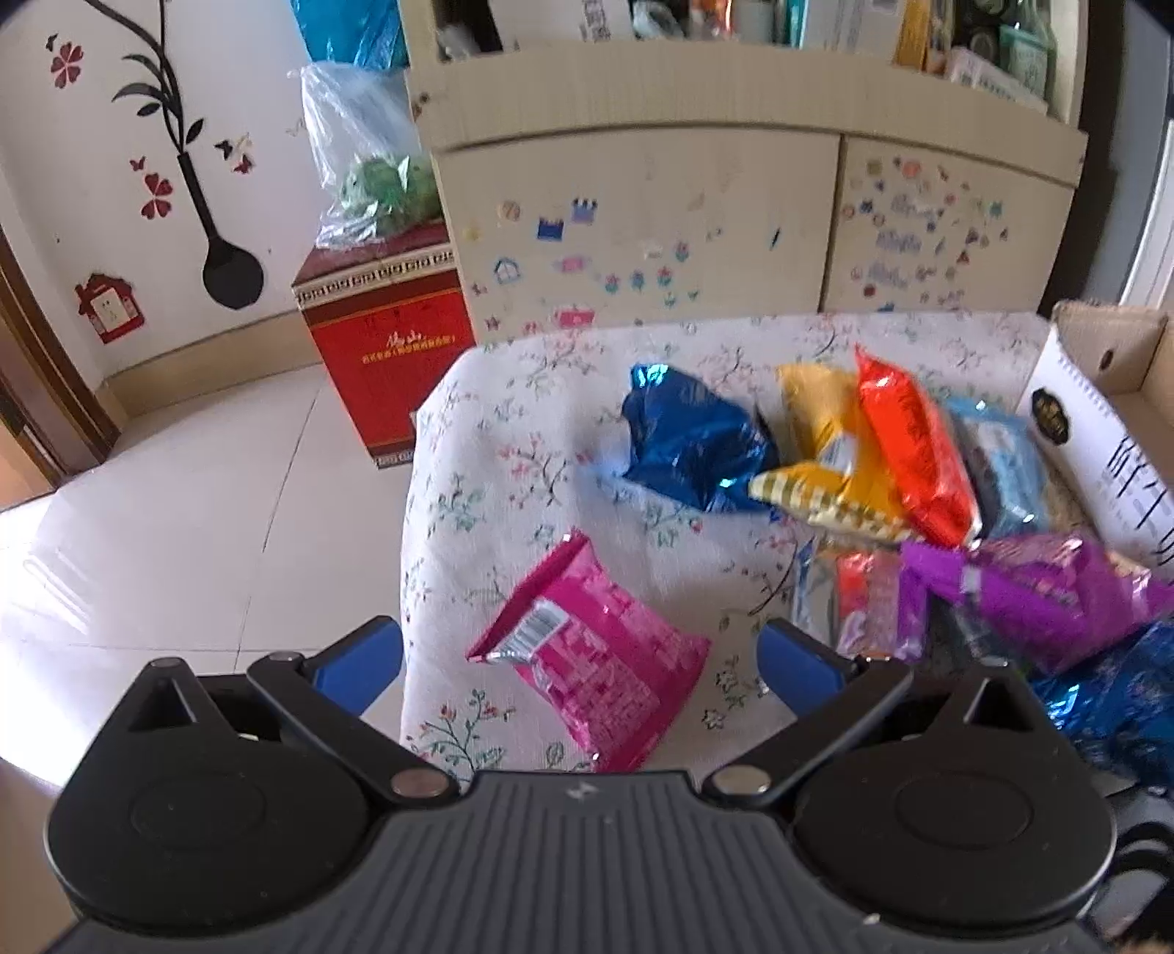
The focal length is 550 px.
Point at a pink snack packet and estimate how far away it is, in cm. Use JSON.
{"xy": [595, 661], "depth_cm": 18.9}
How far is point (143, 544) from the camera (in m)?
0.683
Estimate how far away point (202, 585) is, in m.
0.619
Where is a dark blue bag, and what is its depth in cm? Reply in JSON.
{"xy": [690, 441], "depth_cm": 23.2}
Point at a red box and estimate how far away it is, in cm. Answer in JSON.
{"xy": [382, 346], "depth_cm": 57.5}
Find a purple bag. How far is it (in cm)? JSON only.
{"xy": [1043, 595], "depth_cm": 14.4}
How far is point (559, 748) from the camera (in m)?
0.195
